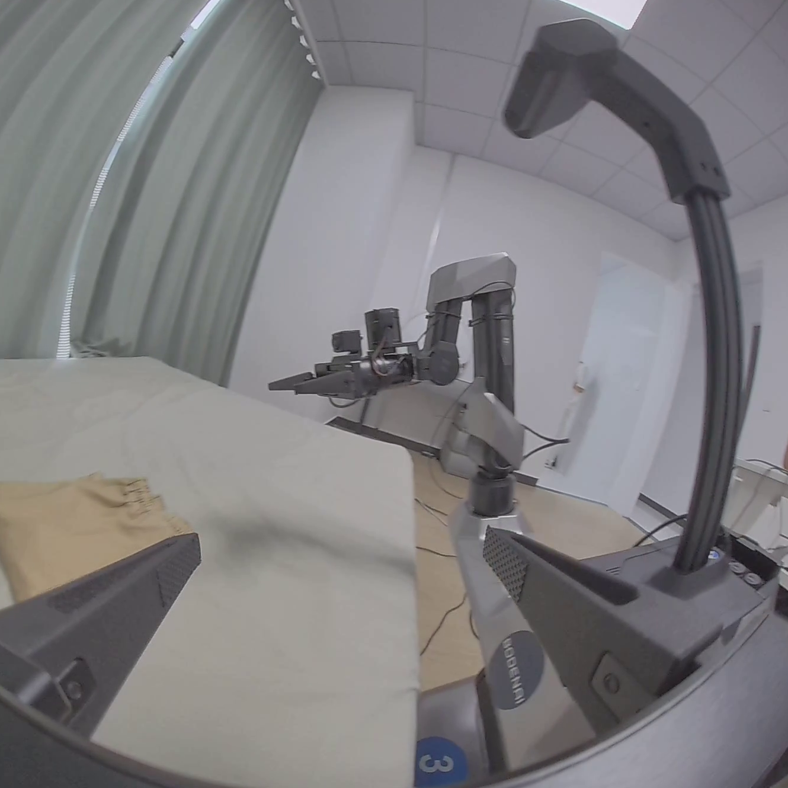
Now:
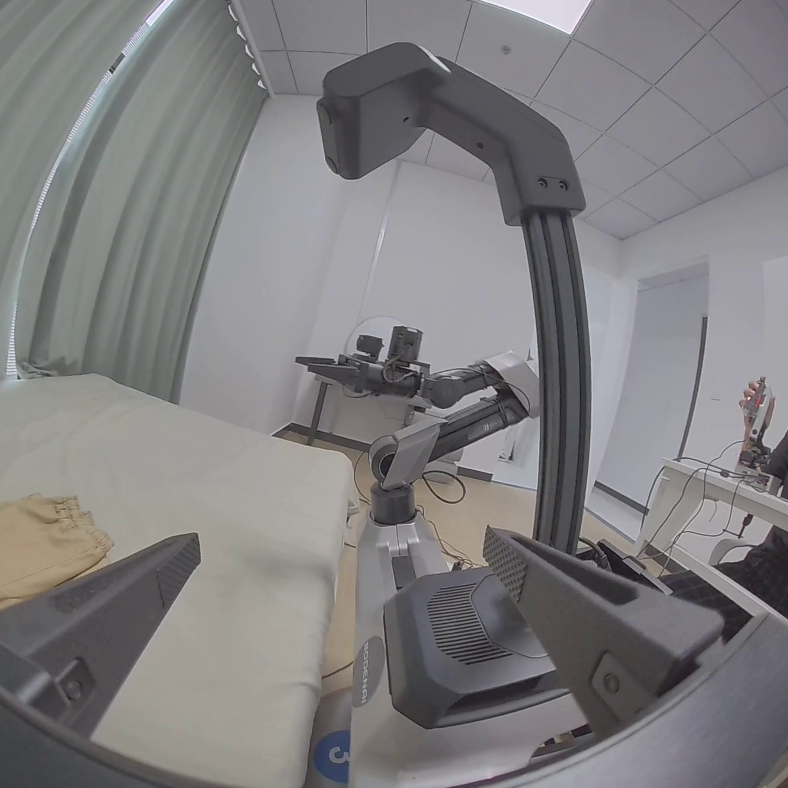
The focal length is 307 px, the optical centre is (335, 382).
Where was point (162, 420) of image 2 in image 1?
[222, 405]
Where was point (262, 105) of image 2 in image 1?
[317, 96]
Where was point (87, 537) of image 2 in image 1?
[164, 524]
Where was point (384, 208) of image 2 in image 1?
[438, 202]
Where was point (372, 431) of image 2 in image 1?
[417, 428]
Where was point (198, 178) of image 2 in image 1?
[255, 165]
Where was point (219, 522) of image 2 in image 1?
[296, 511]
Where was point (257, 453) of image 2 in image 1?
[321, 442]
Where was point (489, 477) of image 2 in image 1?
[535, 482]
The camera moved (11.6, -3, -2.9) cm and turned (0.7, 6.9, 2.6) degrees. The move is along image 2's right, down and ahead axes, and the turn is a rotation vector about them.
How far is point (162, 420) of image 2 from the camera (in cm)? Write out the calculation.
In image 1: (222, 405)
Lens distortion: too large to triangulate
Estimated depth ≈ 111.9 cm
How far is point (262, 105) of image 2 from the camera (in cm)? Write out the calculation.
In image 1: (317, 96)
Lens distortion: too large to triangulate
Estimated depth ≈ 207.2 cm
